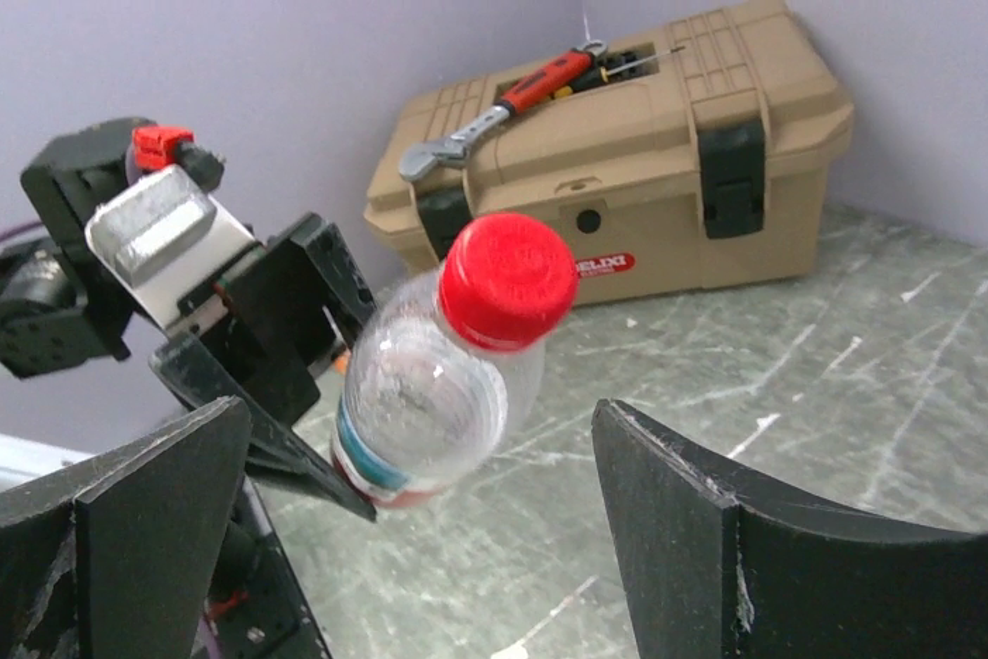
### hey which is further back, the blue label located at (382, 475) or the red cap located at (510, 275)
The blue label.

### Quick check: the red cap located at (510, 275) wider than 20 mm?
Yes

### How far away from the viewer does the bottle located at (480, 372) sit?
Close to 176 mm.

